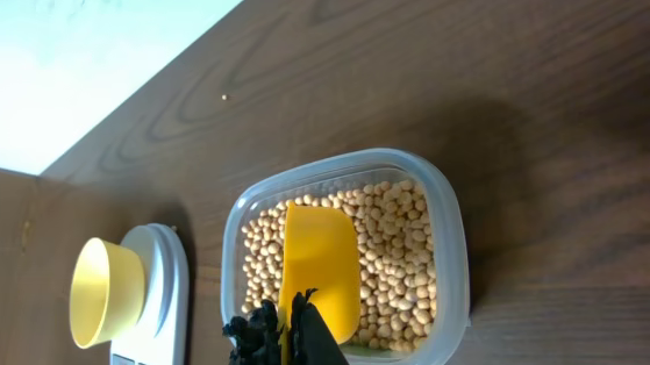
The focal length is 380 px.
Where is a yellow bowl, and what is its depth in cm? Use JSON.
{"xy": [95, 296], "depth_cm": 46.8}
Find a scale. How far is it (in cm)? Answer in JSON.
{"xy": [147, 349], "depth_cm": 42.3}
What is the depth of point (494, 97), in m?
0.230
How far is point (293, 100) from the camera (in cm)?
36.0
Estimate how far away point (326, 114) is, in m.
0.327
